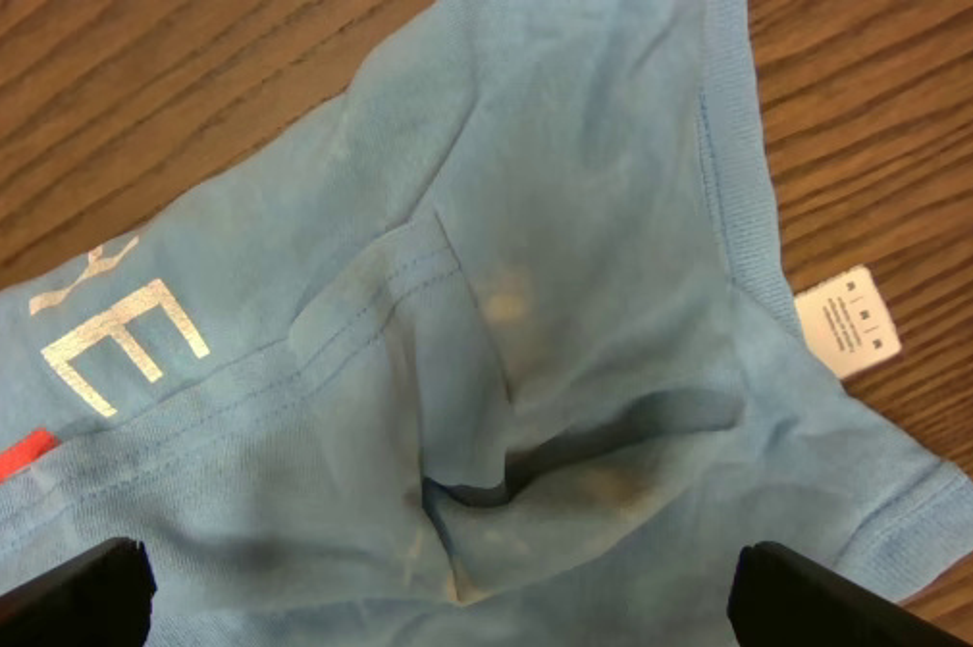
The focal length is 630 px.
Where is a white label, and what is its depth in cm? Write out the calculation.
Pixel: (842, 310)
Edge pixels: (826, 281), (866, 368)
Apparent size = sqrt((866 - 826)^2 + (368 - 281)^2) = 96 px
Real size: about 2.7 cm
Distance from the camera = focal length * real size / apparent size = 630 * 2.7 / 96 = 17.7 cm
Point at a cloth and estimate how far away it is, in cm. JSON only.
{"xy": [440, 401], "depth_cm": 15.8}
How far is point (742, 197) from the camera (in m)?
0.17
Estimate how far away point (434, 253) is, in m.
0.15
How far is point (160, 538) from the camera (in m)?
0.15
